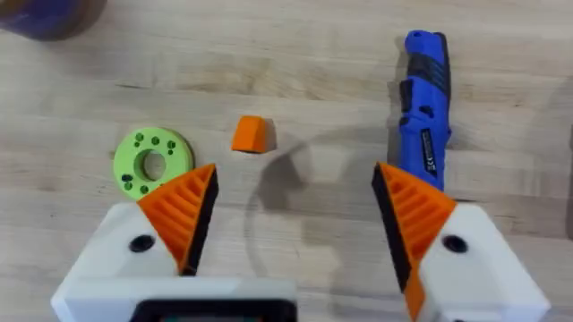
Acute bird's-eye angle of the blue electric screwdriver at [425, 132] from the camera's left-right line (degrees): 88
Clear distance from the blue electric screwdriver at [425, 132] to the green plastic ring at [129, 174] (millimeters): 230
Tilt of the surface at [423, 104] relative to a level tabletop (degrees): 13
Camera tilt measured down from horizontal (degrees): 86
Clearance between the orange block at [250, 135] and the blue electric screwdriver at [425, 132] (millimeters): 144
